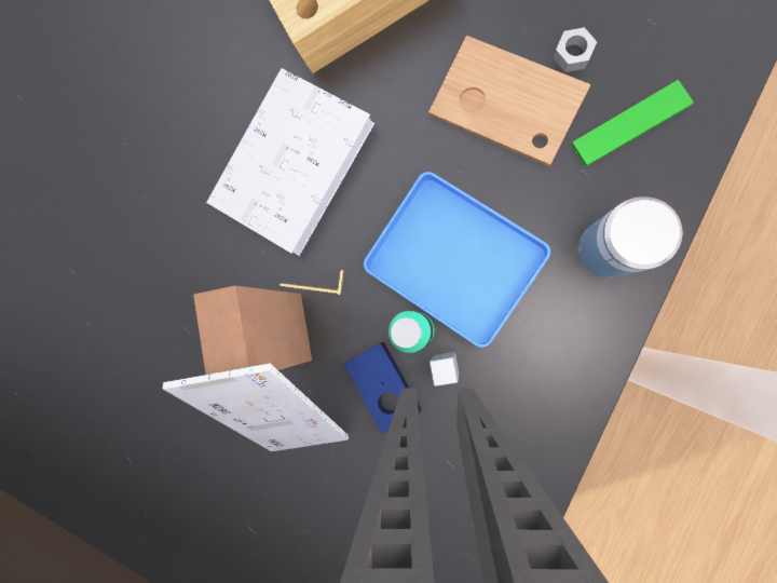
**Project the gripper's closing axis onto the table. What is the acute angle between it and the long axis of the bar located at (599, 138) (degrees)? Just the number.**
29

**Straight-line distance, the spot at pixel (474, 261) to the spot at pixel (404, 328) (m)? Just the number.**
0.140

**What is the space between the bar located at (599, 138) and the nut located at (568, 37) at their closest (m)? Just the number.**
0.069

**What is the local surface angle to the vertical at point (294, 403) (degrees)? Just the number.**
29

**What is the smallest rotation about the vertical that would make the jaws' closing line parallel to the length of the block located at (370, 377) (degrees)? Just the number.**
60

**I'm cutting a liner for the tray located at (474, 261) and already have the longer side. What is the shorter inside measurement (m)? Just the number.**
0.132

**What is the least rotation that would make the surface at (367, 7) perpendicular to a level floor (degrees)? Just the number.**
0

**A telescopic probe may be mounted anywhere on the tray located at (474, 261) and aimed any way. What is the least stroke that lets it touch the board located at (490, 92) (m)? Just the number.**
0.068

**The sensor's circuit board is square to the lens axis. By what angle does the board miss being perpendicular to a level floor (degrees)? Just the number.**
80

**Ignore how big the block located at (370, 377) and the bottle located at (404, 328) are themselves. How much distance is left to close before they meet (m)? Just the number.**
0.018

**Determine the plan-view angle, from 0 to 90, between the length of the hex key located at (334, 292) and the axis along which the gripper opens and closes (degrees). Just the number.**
8

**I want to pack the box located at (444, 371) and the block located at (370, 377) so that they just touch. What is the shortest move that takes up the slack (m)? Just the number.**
0.038

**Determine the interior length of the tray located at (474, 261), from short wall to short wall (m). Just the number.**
0.168

